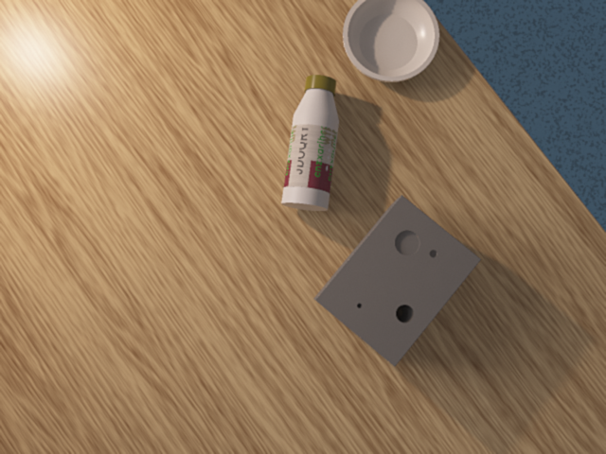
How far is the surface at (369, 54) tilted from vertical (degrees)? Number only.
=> 89
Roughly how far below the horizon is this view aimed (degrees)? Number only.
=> 84
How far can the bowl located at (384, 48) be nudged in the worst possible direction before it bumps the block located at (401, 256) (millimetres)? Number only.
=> 116
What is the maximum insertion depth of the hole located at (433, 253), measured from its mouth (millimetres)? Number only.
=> 3
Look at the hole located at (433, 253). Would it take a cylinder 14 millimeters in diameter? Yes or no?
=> no
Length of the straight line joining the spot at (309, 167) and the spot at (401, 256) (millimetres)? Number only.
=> 116
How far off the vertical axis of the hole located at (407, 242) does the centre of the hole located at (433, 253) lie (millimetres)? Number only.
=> 25
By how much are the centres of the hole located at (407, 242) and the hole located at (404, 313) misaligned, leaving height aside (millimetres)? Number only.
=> 62
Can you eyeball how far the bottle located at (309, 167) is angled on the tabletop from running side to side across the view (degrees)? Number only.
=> 82
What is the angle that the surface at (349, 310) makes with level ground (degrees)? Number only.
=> 0
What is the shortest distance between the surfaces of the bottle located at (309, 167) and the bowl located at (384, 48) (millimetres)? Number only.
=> 25
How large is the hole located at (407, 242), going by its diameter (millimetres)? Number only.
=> 22
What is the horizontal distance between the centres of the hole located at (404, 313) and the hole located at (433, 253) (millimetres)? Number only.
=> 58
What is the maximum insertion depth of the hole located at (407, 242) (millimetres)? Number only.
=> 3
